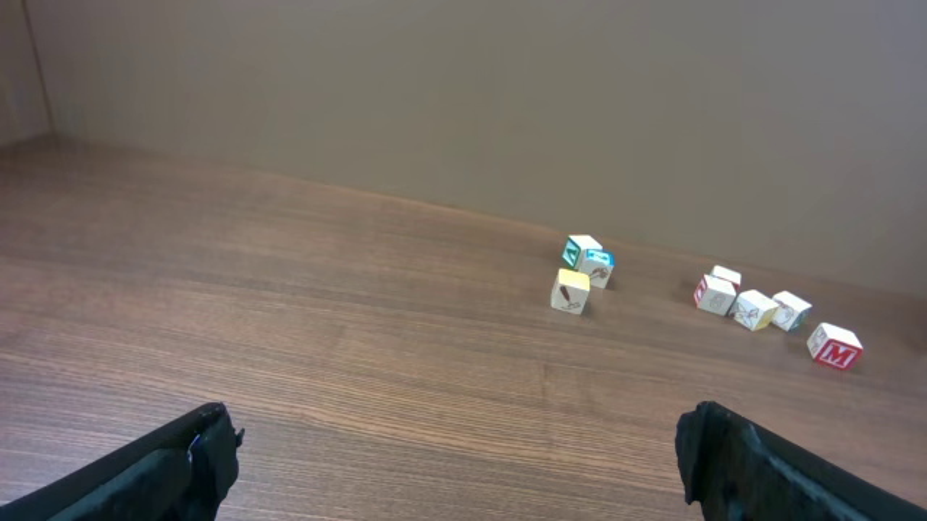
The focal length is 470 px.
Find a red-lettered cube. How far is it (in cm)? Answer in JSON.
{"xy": [835, 348], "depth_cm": 45.7}
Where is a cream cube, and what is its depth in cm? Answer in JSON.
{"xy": [571, 284], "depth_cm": 45.3}
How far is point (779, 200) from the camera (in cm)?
60.6
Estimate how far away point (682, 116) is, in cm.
56.1
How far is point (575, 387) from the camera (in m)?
0.373
